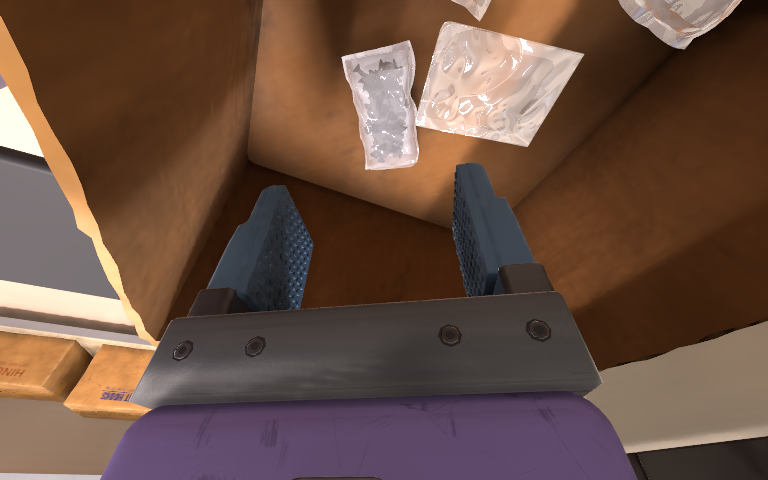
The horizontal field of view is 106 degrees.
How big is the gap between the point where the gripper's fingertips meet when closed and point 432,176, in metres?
0.114

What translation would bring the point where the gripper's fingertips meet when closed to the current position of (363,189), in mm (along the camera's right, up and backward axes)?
(-13, 28, -109)

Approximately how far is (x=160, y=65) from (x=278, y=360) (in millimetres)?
92

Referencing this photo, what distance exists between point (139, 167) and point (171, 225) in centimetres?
4.1

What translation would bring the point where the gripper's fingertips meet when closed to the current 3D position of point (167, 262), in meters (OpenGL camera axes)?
(-0.094, -0.024, -0.002)

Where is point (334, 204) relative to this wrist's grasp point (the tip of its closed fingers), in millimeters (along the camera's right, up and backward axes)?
(-36, 14, -102)

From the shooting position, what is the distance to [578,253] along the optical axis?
7.64 inches

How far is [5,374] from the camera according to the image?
1297 millimetres

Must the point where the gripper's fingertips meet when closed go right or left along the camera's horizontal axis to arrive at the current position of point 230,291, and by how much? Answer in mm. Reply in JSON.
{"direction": "left", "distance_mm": 41}

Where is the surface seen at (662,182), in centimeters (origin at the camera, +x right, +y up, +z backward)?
(15.2, 3.1, -16.0)

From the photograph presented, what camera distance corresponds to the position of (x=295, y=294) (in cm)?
12.0

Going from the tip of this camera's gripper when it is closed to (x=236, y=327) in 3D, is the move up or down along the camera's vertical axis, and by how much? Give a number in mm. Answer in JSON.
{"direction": "down", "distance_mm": 35}

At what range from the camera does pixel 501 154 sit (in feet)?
0.707

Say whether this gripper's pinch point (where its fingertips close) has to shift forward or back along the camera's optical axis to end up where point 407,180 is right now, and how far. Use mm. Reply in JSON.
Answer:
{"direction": "forward", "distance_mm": 102}

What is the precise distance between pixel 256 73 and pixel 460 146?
0.460 ft

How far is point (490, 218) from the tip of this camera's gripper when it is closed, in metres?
0.055

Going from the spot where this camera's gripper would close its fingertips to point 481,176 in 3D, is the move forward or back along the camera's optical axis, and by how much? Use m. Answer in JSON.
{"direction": "back", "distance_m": 0.026}

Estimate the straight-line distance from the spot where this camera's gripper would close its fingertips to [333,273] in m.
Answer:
0.086

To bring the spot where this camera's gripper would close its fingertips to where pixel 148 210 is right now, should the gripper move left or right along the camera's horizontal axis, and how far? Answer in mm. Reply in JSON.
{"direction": "left", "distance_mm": 80}

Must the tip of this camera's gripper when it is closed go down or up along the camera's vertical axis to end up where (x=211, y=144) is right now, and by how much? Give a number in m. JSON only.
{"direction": "up", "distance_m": 0.033}
